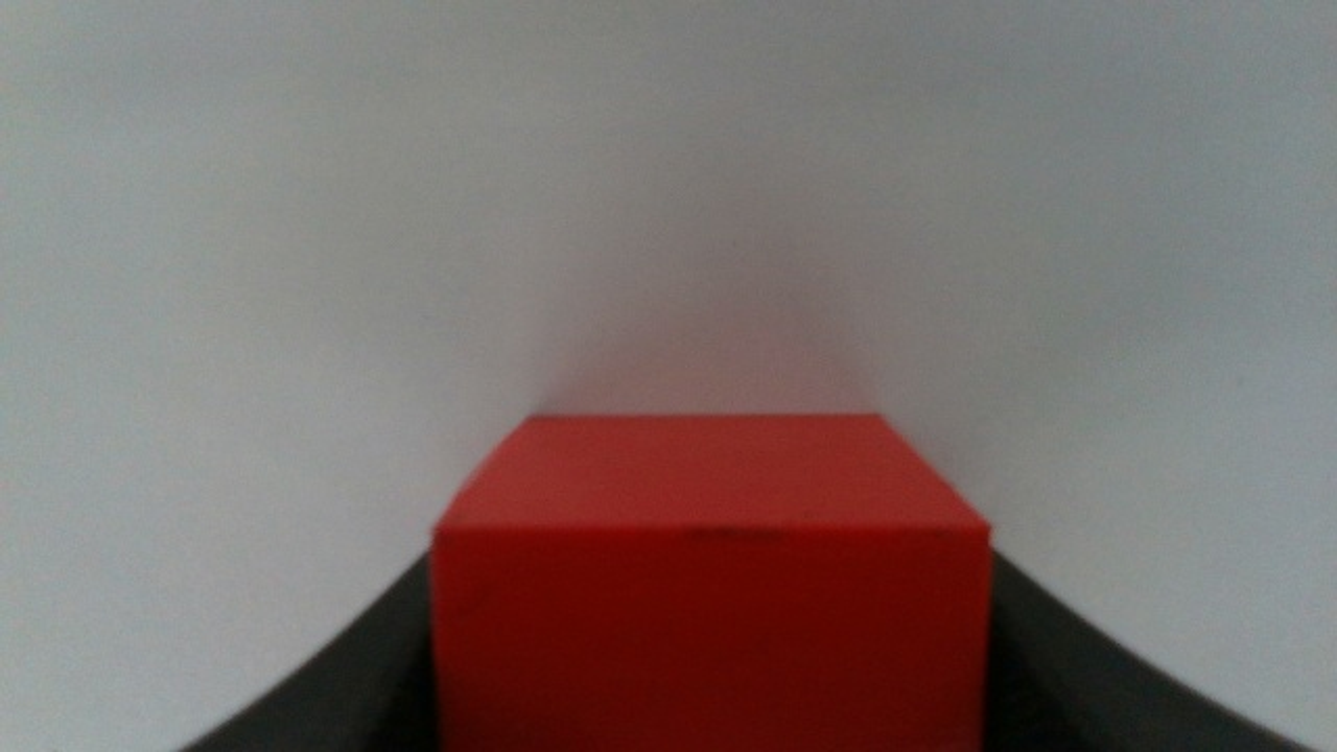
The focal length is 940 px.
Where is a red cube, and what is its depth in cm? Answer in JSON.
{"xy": [713, 573], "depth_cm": 9.0}
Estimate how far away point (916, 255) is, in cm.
12.4
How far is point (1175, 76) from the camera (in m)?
0.119
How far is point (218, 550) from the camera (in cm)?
13.2
